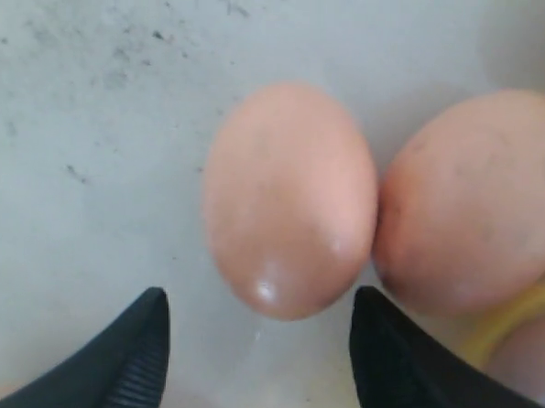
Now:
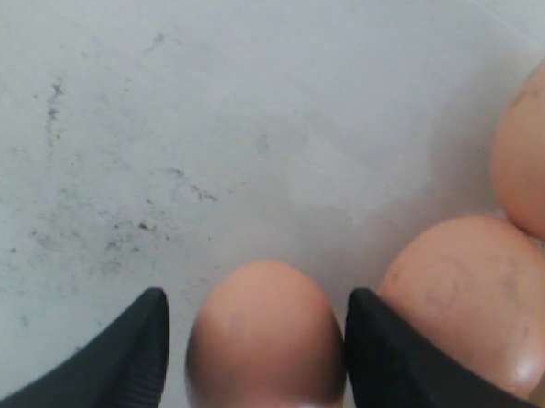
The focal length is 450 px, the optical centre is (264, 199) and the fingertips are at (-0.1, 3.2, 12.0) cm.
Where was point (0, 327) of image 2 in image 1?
out of view
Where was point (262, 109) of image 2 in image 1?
out of view
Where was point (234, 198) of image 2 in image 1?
[268, 18]
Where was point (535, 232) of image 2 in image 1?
out of view
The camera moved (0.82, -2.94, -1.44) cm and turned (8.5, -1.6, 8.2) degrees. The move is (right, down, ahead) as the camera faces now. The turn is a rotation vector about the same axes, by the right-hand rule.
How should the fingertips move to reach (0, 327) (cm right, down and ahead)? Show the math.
Same point in image 1: out of view, so can't triangulate
Depth by eye ≈ 14.3 cm
Right of the camera = (x - centre x) · depth / focal length = (0 - 264) · 14.3 / 450 = -8.4 cm
Down from the camera = (y - centre y) · depth / focal length = (327 - 199) · 14.3 / 450 = 4.1 cm
Offset = (right, down, depth) - fingertips = (-8.4, 4.1, 14.3) - (-0.1, 3.2, 12.0) = (-8.3, 0.9, 2.3) cm
Between the fingers? no
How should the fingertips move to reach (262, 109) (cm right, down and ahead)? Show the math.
Same point in image 1: out of view, so can't triangulate
Depth by eye ≈ 13.6 cm
Right of the camera = (x - centre x) · depth / focal length = (262 - 264) · 13.6 / 450 = -0.1 cm
Down from the camera = (y - centre y) · depth / focal length = (109 - 199) · 13.6 / 450 = -2.7 cm
Offset = (right, down, depth) - fingertips = (-0.1, -2.7, 13.6) - (-0.1, 3.2, 12.0) = (0.0, -5.9, 1.6) cm
Between the fingers? no
